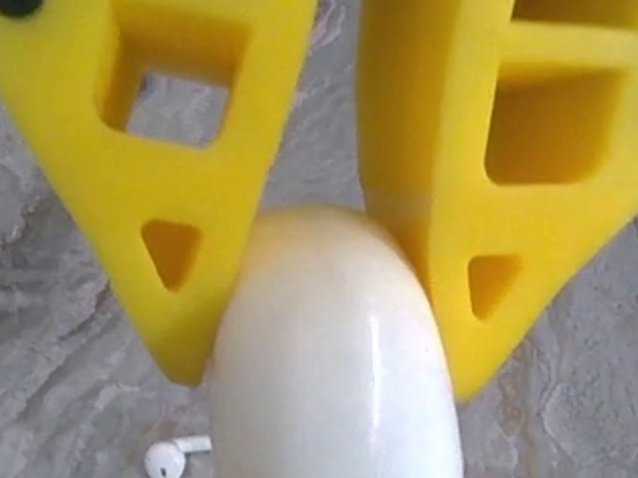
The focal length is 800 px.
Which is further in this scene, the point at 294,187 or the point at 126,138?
the point at 294,187

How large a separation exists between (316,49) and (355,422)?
44.5cm

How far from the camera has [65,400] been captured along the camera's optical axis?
33.6 centimetres

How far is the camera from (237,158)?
0.204ft

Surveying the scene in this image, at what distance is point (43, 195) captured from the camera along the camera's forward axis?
1.372ft

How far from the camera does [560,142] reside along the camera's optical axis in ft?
0.240

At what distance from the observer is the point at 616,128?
0.218 feet

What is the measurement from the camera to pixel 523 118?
79 mm

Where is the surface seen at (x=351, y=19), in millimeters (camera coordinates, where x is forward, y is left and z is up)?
(506, -21, 140)

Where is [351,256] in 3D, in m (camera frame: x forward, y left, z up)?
(0.068, -0.003, -0.001)

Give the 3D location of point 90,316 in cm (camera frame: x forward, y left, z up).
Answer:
(36.5, 10.5, -3.6)

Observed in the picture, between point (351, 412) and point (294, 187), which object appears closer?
point (351, 412)

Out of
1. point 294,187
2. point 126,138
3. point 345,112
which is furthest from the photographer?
point 345,112

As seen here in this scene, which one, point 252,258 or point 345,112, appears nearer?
point 252,258

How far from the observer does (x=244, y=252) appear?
0.070m

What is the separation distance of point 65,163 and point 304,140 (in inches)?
14.81

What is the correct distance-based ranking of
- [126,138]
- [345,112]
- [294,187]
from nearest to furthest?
[126,138] < [294,187] < [345,112]

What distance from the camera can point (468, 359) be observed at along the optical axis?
73 mm

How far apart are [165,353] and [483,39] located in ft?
0.122

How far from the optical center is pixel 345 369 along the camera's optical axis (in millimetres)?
62

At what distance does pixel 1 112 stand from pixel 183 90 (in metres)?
0.109

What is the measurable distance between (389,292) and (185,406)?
0.280 metres

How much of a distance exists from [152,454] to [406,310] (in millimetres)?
263
